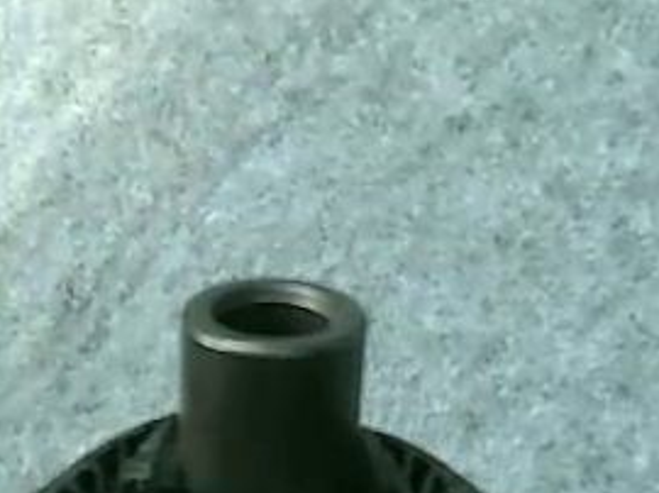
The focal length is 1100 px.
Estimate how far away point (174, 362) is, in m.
0.187
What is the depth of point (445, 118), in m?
0.181
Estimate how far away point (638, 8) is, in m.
0.174
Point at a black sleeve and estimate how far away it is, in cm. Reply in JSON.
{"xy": [274, 367], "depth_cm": 10.5}
